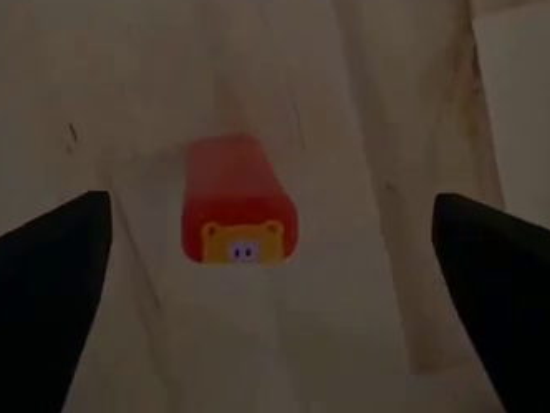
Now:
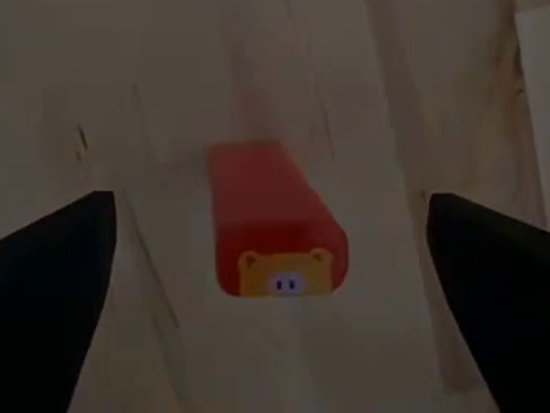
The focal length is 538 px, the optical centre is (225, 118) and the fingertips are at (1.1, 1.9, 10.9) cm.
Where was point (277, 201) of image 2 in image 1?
[240, 181]
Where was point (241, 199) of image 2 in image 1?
[208, 180]
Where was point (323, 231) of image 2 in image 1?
[277, 205]
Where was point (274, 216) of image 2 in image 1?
[235, 193]
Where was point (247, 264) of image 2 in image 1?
[209, 234]
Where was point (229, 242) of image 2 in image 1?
[193, 215]
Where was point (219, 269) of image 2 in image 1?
[184, 239]
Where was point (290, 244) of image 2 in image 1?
[248, 217]
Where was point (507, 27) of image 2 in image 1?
[465, 32]
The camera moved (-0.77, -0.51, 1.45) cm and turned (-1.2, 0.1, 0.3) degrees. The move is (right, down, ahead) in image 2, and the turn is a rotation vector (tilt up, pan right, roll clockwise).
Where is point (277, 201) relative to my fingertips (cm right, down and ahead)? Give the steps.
Match in image 1: (240, 181)
Lens distortion: small
Corrected for the turn = (240, 181) rotated by (1.2, -0.1, -0.3) degrees = (239, 170)
Shift in x = 239 − 277 = -38 px
Pixels from centre = 239 − 225 = 14 px
Depth = (focal length × move right − pixels from centre × move ahead) / shift = (538 × (-0.77) − 14 × 1.45) / (-38) = (-414.26 − 20.3) / (-38) = -434.56 / (-38) = 11.4 cm
Right of the camera = (x − centre x) × depth / focal length = (277 − 225) × 11.4 / 538 = 1.1 cm
Down from the camera = (y − centre y) × depth / focal length = (201 − 118) × 11.4 / 538 = 1.8 cm
Offset = (right, down, depth) − fingertips = (1.1, 1.8, 11.4) − (1.1, 1.9, 10.9) = (0.0, -0.1, 0.5) cm
Between the fingers? yes
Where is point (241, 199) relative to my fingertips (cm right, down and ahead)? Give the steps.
Match in image 1: (208, 180)
Lens distortion: small
Corrected for the turn = (208, 180) rotated by (1.2, -0.1, -0.3) degrees = (207, 169)
Shift in x = 207 − 241 = -34 px
Pixels from centre = 207 − 225 = -18 px
Depth = (focal length × move right − pixels from centre × move ahead) / shift = (538 × (-0.77) − (-18) × 1.45) / (-34) = (-414.26 − (-26.1)) / (-34) = -388.16 / (-34) = 11.4 cm
Right of the camera = (x − centre x) × depth / focal length = (241 − 225) × 11.4 / 538 = 0.3 cm
Down from the camera = (y − centre y) × depth / focal length = (199 − 118) × 11.4 / 538 = 1.7 cm
Offset = (right, down, depth) − fingertips = (0.3, 1.7, 11.4) − (1.1, 1.9, 10.9) = (-0.8, -0.2, 0.5) cm
Between the fingers? yes
